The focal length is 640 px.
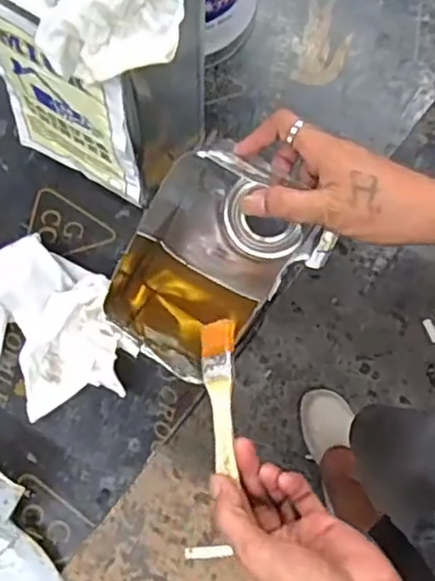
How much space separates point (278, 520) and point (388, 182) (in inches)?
9.44

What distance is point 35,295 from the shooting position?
1.784 ft

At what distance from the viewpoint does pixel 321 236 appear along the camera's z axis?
0.45 metres

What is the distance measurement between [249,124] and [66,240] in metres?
0.22

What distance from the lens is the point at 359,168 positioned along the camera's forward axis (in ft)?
1.40

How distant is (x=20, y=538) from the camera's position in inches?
19.98

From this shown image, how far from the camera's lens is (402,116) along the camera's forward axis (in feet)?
2.15

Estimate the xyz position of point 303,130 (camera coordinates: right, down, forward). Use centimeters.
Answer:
(5.8, -11.2, 44.7)

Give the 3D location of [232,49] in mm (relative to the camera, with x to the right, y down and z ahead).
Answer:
(14, -251, 654)

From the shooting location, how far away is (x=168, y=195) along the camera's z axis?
0.54 metres

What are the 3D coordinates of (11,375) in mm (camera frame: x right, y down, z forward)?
(-184, 74, 560)

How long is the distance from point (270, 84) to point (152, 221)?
0.703 ft

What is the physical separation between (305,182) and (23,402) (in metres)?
0.30

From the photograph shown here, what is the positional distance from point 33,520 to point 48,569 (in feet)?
0.13

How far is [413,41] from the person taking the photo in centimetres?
66.7

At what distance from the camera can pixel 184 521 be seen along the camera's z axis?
1337mm

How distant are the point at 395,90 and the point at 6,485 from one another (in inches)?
20.21

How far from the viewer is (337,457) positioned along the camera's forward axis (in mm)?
1322
